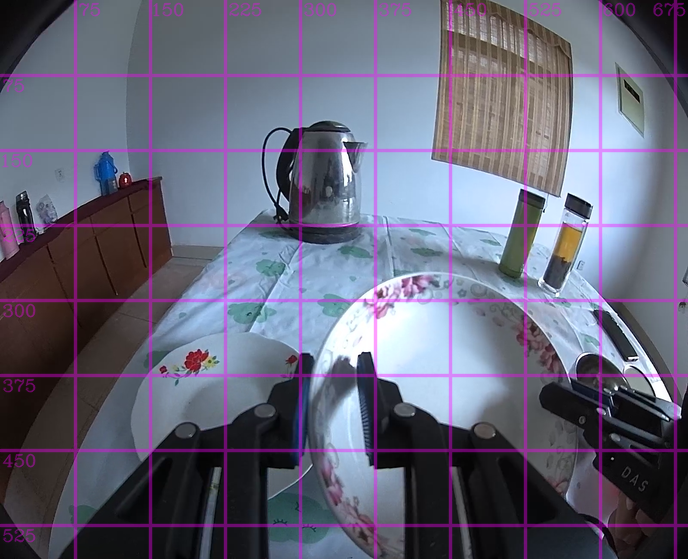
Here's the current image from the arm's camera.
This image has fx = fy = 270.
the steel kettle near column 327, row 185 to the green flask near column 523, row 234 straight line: 41.5 cm
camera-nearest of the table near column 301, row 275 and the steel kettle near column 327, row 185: The table
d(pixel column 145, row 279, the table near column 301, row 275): 204.4 cm
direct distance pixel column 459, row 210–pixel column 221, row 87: 194.5 cm
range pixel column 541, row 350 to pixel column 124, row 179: 244.9 cm
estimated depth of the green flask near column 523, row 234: 43.0 cm
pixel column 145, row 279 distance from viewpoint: 177.3 cm
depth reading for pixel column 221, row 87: 130.8 cm
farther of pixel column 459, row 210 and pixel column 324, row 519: Pixel column 459, row 210
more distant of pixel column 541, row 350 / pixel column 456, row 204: Pixel column 456, row 204
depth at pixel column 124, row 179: 144.7 cm
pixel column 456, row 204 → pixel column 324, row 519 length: 192.2 cm
